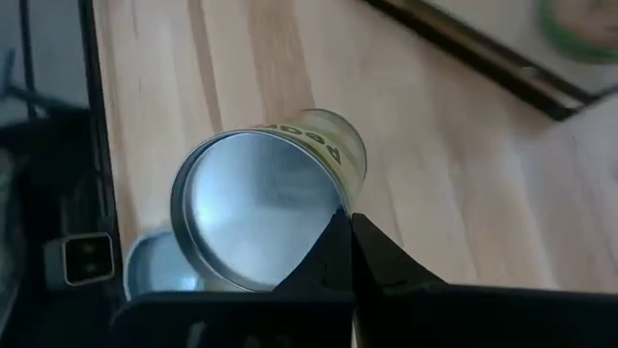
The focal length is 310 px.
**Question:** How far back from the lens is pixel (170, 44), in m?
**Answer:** 0.321 meters

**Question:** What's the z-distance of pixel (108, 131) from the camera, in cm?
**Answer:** 33.9 centimeters

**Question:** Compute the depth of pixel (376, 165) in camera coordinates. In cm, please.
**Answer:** 24.2 centimeters

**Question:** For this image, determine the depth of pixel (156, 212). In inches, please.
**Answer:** 12.1 inches

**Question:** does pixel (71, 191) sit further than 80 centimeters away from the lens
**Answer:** No

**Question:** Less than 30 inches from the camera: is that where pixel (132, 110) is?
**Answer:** Yes

